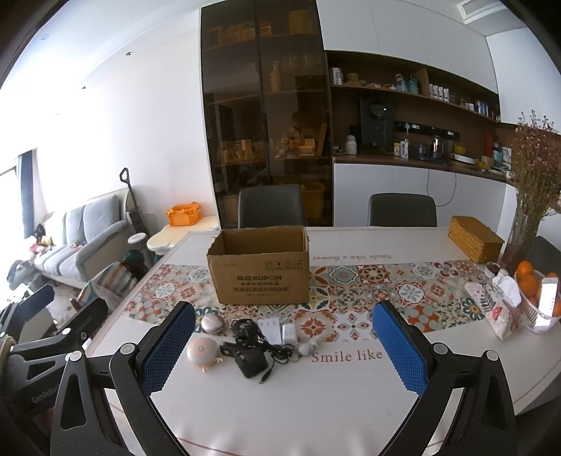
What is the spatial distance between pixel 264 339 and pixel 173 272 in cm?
47.4

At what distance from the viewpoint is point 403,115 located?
1310 millimetres

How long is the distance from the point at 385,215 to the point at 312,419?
0.854 meters

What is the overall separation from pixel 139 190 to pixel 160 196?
0.305 metres

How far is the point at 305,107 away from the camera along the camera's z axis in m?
1.191

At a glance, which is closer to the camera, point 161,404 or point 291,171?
point 161,404

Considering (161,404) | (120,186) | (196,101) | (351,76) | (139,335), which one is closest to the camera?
(161,404)

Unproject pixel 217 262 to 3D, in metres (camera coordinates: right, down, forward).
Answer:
(-0.148, 0.048, 0.468)

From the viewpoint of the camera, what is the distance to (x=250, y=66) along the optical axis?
105.1cm

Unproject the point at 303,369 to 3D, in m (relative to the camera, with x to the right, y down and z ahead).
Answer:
(0.038, 0.244, 0.359)

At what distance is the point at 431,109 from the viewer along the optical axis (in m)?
1.223

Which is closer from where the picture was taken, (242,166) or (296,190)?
(296,190)

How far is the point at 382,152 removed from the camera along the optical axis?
56.26 inches

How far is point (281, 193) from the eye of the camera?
48.12 inches

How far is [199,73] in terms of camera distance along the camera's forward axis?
1072 millimetres

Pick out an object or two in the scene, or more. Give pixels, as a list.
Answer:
- patterned pouch (491, 312)
- phone (547, 302)
- woven box (475, 244)

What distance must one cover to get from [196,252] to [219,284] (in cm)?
36.6

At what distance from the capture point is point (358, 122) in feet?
4.620
